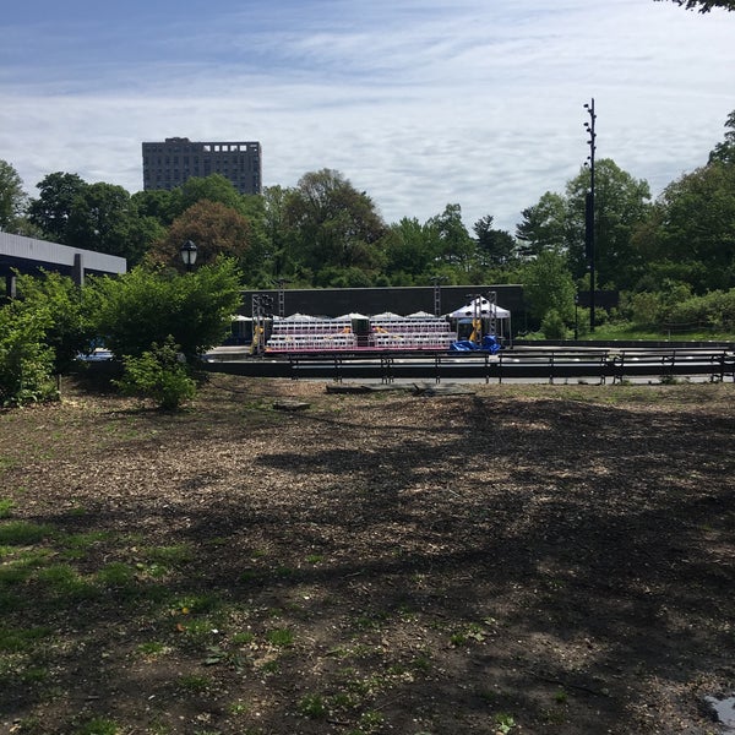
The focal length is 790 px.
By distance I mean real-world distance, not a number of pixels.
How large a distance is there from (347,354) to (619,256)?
58192 mm

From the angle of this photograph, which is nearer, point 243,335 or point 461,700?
point 461,700

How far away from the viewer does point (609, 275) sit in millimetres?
76500

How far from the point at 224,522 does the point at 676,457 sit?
19.4 ft

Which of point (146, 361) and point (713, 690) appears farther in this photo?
point (146, 361)

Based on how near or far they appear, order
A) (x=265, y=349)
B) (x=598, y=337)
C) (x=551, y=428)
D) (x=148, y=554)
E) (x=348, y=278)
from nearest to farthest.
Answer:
1. (x=148, y=554)
2. (x=551, y=428)
3. (x=265, y=349)
4. (x=598, y=337)
5. (x=348, y=278)

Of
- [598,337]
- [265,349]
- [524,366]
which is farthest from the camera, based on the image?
[598,337]

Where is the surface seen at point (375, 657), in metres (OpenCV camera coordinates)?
(0.04, 1.57, 4.29)

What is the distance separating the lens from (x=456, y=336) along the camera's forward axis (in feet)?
127

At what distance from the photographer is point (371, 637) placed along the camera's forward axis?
453 cm

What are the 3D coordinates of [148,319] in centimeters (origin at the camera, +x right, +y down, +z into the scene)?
(-494, -109, 1784)

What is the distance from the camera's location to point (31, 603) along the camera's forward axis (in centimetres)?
491

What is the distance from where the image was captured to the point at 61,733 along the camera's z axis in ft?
11.5

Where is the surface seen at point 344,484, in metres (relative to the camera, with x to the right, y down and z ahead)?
(-0.24, 1.24, 8.38)

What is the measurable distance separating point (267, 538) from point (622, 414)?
29.9ft

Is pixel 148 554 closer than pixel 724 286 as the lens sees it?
Yes

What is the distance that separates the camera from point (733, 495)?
25.8 feet

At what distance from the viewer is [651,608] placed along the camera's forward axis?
5133 millimetres

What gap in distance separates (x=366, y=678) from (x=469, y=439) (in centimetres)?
747

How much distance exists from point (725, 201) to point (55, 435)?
173 feet

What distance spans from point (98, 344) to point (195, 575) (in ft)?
46.7

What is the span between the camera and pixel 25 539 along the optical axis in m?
6.21

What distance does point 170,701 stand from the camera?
12.4 feet
